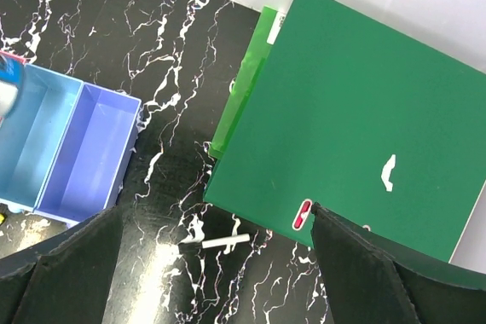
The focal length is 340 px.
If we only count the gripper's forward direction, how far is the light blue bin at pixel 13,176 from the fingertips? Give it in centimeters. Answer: About 20.3 centimeters
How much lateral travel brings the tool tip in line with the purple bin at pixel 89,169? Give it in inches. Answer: 6.9 inches left
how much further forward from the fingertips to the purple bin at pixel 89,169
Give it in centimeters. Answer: About 21.9 centimeters
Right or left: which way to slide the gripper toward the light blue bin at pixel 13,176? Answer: Left
